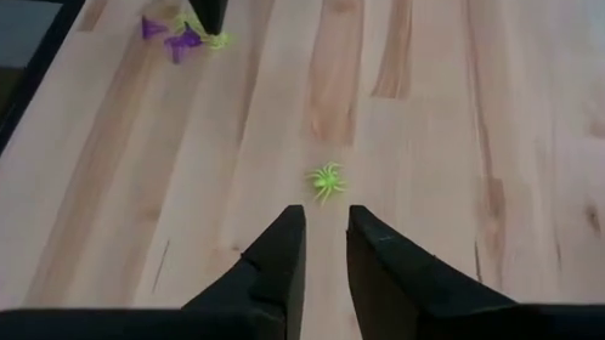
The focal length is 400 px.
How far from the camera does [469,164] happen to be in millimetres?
297

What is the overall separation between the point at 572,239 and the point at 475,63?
0.160 m

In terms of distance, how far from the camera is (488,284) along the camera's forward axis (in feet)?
0.849

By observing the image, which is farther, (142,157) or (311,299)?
(142,157)

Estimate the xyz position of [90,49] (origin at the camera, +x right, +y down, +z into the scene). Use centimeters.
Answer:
(-19.3, -11.0, 35.1)

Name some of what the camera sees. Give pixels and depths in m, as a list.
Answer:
- lime-green spider (326, 180): 0.292 m

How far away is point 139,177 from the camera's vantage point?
29.3 cm

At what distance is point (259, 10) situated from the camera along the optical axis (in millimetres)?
371

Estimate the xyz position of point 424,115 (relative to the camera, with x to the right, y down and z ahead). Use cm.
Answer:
(9.8, -4.3, 31.7)

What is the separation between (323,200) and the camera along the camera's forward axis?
28.5 cm

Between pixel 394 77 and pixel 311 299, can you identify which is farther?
pixel 394 77

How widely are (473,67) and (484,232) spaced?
14.8 cm

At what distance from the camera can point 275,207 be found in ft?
0.929

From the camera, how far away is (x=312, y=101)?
1.063 ft

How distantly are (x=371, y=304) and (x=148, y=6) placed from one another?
38.2cm

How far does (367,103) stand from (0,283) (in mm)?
293

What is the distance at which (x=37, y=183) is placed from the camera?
0.291 metres

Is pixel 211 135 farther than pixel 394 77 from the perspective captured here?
No
